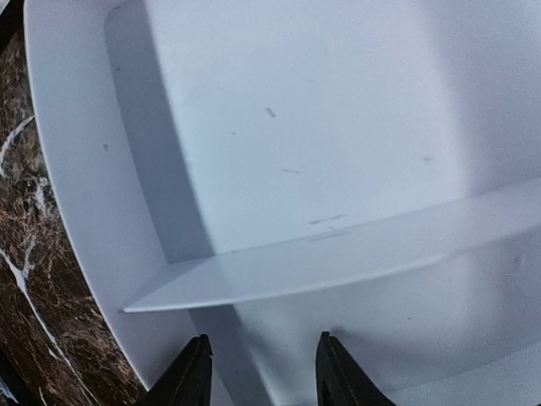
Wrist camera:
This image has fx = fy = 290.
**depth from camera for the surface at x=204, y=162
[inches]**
4

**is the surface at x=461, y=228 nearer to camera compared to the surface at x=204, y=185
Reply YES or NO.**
YES.

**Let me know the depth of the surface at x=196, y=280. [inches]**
3

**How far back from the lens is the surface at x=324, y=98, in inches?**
3

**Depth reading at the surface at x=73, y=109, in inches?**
3

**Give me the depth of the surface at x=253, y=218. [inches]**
4

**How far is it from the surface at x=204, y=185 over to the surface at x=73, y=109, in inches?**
2

